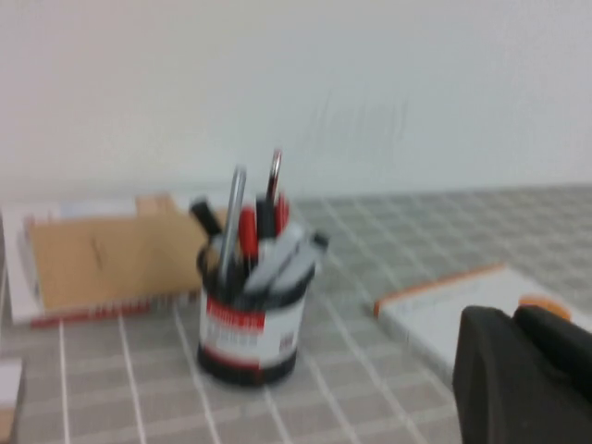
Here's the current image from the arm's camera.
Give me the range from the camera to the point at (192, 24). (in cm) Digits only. 59.7
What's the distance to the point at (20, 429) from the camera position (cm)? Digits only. 38.1
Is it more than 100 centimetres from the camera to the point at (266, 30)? No.
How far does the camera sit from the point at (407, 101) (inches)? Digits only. 29.0
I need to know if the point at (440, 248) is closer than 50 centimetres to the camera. No.
